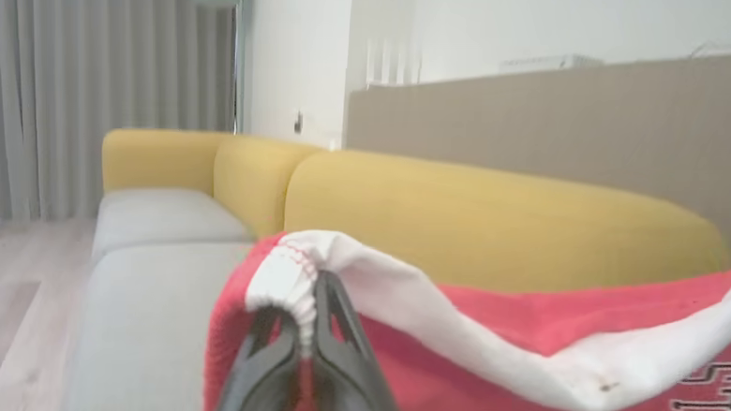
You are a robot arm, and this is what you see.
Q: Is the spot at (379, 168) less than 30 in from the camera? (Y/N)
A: N
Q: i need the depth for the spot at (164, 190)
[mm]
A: ~2475 mm
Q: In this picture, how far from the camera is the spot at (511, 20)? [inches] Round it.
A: ~60 in
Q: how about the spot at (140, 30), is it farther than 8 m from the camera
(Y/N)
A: N
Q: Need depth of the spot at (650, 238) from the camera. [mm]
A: ~601 mm
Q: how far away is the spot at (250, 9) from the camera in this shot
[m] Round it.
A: ~3.18 m
